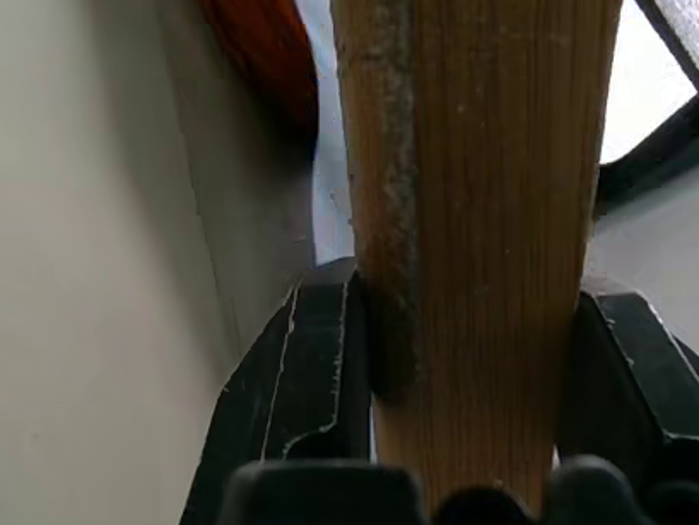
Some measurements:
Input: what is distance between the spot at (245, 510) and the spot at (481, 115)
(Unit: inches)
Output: 1.8 inches
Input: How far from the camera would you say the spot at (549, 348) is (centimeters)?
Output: 8.7 centimeters
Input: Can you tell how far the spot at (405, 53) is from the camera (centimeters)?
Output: 7.0 centimeters
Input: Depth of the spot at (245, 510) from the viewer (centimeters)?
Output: 5.7 centimeters
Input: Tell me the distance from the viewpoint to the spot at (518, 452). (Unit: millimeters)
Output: 99 millimeters
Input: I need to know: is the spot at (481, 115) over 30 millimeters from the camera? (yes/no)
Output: yes
